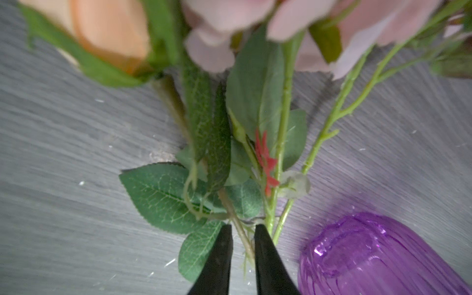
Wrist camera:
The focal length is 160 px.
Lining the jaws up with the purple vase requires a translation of 8.5 cm to the right and 2.7 cm down.
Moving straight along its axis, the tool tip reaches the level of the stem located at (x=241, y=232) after 0.9 cm.
